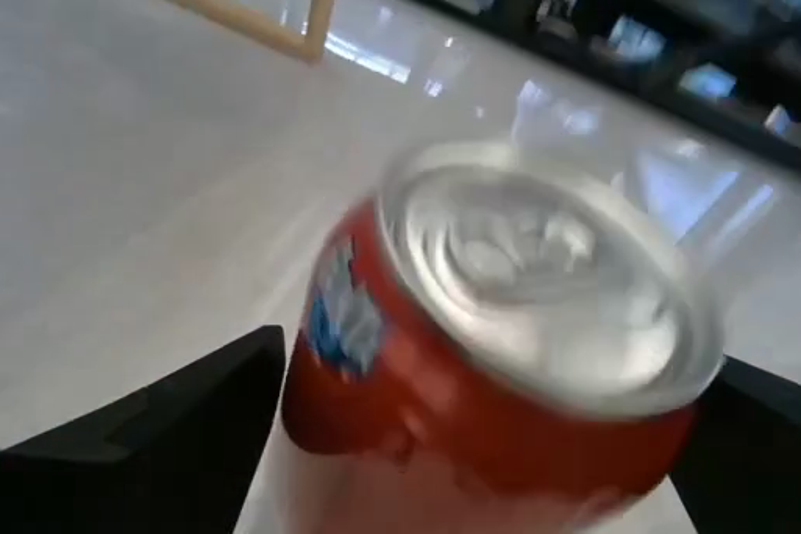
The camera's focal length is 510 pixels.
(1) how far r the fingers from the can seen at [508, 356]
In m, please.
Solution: 0.043 m.
